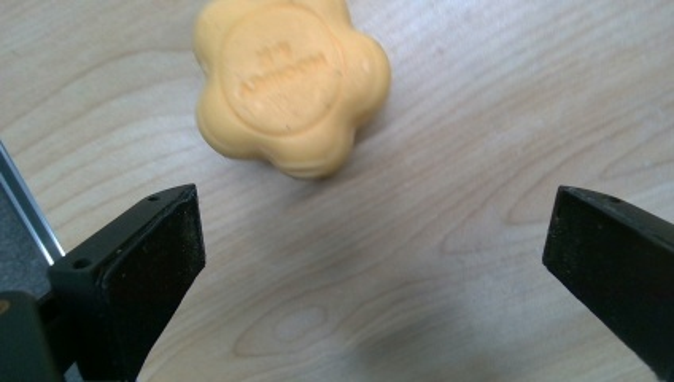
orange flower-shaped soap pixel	<290, 85>
